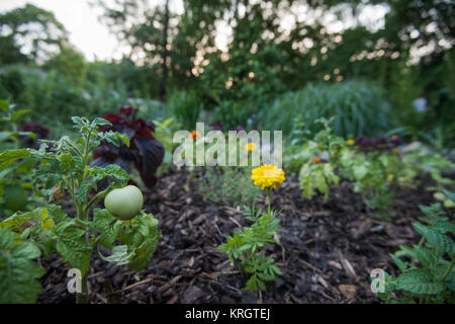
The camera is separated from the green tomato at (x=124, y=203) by 38 centimetres.
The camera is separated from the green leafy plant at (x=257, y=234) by 49 centimetres.
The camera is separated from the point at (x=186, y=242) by 64 centimetres.
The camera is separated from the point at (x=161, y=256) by 60 centimetres.
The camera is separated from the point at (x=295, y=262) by 63 centimetres.
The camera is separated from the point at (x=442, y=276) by 44 centimetres.
